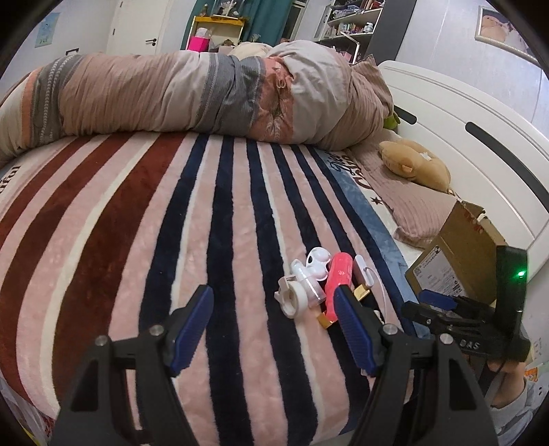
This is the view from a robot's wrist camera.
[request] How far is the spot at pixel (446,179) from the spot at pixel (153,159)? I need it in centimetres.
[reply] 84.1 cm.
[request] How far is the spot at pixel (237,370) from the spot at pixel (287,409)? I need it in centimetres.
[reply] 6.3 cm.
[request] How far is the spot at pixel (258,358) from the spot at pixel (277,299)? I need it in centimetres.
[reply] 7.4 cm.
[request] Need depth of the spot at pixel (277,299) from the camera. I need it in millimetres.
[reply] 235 mm.
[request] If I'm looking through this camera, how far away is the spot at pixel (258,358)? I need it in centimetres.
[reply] 18.1 cm.
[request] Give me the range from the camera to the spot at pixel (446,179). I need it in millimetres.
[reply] 509 mm.
